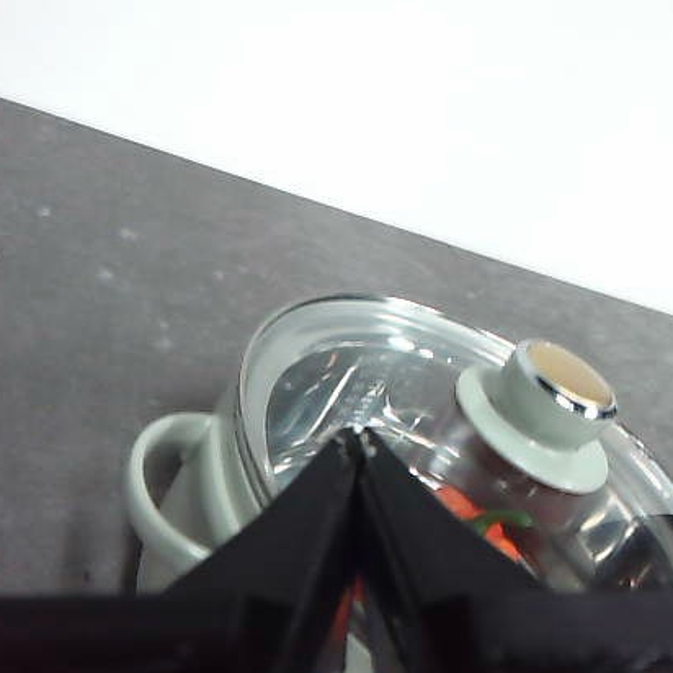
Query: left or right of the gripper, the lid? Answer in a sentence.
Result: Relative to the end effector, the lid falls on the right.
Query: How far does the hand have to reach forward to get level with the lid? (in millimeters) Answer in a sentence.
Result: Counting only the direction the gripper points, the lid is ahead of the jaw tips by 139 mm.
